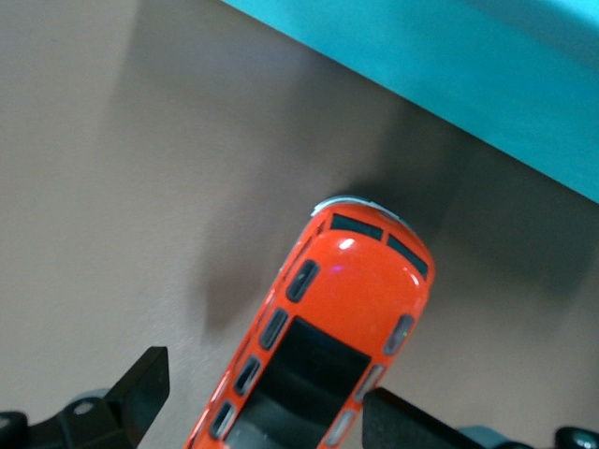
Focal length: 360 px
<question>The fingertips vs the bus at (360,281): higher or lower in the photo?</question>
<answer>In the photo, the fingertips appear lower than the bus at (360,281).</answer>
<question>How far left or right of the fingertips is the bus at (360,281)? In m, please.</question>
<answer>Best guess: 0.029 metres to the right.</answer>
